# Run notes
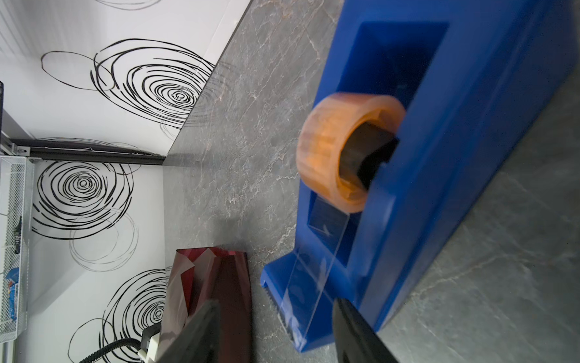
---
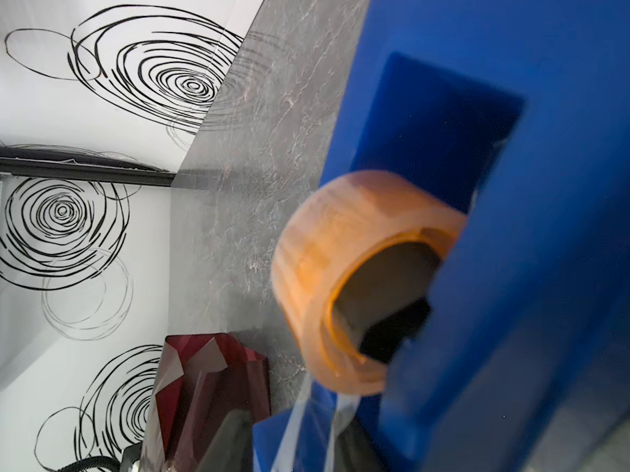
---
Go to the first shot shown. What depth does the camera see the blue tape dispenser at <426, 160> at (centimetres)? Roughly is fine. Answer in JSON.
{"value_cm": 7}
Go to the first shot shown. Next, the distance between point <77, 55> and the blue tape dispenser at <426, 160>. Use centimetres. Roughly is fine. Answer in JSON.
{"value_cm": 58}
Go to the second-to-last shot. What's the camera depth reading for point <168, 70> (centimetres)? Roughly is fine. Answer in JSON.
{"value_cm": 45}
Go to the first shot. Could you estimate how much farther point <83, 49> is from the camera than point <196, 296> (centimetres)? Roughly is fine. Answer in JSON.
{"value_cm": 15}
